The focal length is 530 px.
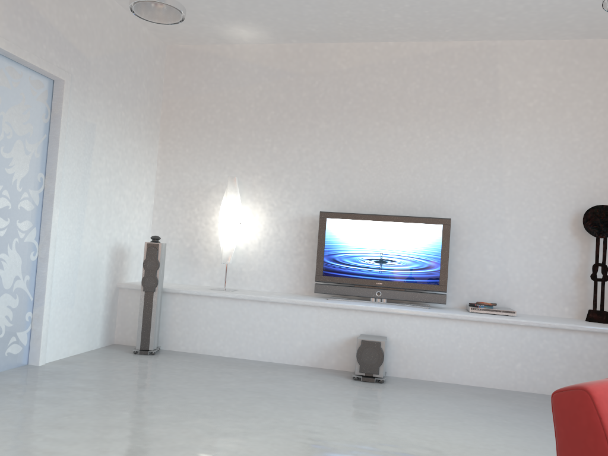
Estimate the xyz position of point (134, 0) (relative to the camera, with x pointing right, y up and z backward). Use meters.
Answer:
(-1.13, 1.51, -3.50)

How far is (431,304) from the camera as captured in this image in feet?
18.3

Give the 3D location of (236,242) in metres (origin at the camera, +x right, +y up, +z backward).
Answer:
(-0.73, -0.16, -5.72)

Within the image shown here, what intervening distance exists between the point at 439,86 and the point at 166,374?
4.01m

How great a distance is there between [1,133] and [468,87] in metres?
4.44

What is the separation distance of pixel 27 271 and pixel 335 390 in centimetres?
277

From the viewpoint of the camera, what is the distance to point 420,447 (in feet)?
10.5

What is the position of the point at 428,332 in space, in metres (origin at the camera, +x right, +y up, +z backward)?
(1.18, -0.99, -4.98)

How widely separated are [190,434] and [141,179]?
3.56 meters

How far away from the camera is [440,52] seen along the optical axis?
5.70m

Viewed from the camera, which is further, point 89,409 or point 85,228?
point 85,228

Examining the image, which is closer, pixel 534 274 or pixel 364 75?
pixel 534 274

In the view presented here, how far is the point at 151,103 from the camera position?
20.0 feet

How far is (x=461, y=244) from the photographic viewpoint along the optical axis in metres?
5.54

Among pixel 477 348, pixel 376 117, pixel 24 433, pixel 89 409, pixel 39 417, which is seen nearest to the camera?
pixel 24 433

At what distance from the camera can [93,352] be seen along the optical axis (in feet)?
16.9

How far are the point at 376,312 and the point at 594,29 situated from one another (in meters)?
3.50

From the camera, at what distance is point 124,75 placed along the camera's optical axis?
18.2ft

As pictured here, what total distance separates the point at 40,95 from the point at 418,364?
413 cm

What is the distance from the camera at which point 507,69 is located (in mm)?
5544

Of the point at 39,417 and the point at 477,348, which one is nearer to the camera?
the point at 39,417

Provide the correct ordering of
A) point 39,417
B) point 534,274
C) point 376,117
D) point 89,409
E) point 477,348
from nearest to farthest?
point 39,417, point 89,409, point 477,348, point 534,274, point 376,117

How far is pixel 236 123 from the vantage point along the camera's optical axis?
614 cm
